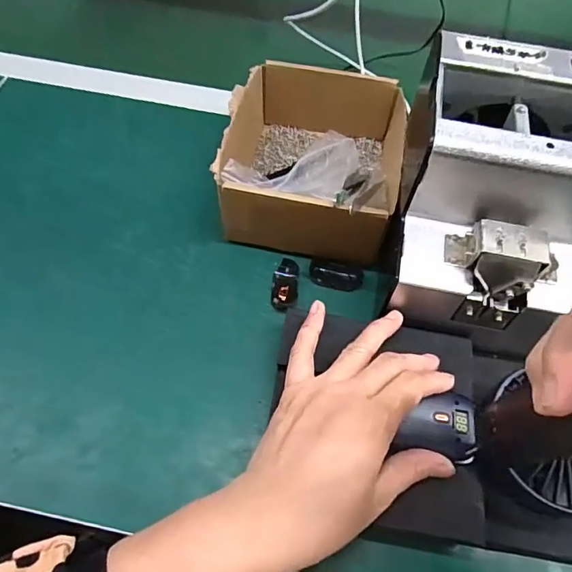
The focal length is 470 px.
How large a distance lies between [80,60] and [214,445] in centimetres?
114.0

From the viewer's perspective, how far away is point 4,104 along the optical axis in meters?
0.518

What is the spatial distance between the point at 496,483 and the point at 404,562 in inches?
3.13

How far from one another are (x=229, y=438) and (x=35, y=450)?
134mm

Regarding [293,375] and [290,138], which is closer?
[293,375]

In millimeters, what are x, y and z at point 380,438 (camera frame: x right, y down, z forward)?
(51, 83, 256)

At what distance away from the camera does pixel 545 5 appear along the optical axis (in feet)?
3.369

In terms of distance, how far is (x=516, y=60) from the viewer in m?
0.325

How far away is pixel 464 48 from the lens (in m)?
0.330

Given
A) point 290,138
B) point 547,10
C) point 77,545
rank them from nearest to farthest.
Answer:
point 77,545 < point 290,138 < point 547,10

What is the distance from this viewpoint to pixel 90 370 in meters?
0.351

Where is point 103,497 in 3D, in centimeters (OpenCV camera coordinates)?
(-11.9, 13.8, 30.8)

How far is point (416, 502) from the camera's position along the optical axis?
0.289 meters

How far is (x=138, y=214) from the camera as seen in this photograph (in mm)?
452

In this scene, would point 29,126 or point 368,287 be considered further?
point 29,126

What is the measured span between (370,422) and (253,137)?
319 millimetres

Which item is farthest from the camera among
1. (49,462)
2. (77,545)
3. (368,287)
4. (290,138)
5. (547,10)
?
(547,10)

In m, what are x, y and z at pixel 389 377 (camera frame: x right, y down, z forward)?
(0.062, 0.055, 0.281)

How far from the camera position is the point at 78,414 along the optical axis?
1.109ft

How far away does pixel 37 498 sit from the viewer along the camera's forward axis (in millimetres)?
304

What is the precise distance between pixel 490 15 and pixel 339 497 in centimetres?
113.8

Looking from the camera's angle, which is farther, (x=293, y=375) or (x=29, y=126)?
(x=29, y=126)

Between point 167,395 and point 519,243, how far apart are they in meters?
0.262
